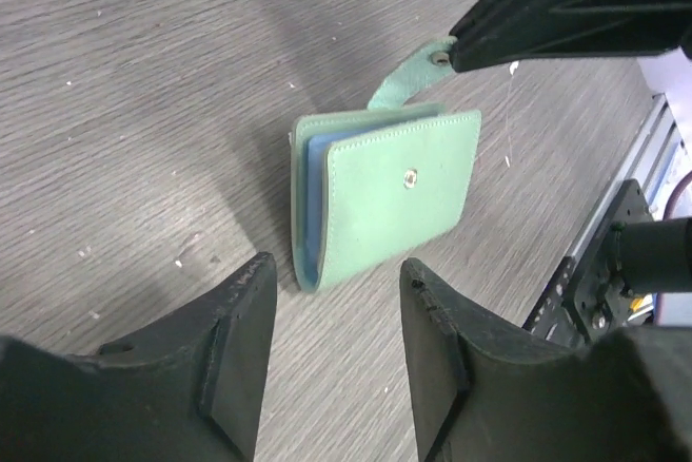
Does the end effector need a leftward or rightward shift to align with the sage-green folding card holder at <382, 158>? right
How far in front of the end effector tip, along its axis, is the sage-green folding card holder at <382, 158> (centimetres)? 5.8 cm
